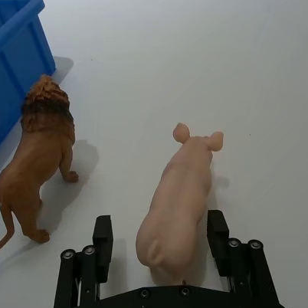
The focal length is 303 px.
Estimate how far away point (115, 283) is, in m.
0.175
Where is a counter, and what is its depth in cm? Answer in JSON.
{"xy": [305, 63], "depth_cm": 29.3}
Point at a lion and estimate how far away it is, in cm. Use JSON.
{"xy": [41, 158], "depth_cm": 18.1}
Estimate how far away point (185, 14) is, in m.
0.374
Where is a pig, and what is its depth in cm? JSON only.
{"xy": [183, 185], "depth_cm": 16.5}
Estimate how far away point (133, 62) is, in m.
0.318
